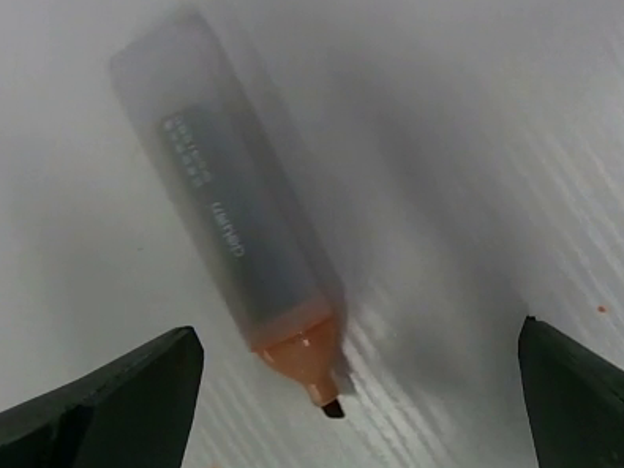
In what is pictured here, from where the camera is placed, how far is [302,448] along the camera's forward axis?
0.556 feet

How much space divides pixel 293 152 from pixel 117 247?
0.057 m

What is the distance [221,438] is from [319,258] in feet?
0.202

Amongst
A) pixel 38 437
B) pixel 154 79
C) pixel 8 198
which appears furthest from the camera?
pixel 8 198

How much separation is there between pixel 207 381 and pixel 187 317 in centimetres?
1.9

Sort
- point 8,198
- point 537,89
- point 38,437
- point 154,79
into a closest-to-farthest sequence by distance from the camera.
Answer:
point 38,437
point 537,89
point 154,79
point 8,198

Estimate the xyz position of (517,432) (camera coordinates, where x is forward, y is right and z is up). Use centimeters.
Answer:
(15.0, 5.1, -5.0)

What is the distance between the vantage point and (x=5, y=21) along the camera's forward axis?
0.174 metres

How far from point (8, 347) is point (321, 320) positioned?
102 millimetres

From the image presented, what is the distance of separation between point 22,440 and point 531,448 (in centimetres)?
11.6

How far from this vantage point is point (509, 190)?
5.51 inches

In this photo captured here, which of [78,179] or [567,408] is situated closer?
[567,408]

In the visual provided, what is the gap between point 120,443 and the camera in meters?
0.107

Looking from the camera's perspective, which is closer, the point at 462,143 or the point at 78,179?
the point at 462,143

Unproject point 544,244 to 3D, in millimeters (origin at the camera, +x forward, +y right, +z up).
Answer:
(140, 54, -2)

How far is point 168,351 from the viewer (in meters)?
0.129

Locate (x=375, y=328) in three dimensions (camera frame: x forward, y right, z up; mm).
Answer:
(157, 16, -24)

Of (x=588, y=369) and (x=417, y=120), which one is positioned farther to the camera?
(x=417, y=120)

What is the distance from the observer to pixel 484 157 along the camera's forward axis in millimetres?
141

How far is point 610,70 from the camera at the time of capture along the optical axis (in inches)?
5.07

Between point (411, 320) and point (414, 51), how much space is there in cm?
6.4

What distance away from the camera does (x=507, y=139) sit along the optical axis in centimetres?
13.8

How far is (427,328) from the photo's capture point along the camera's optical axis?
0.500 feet
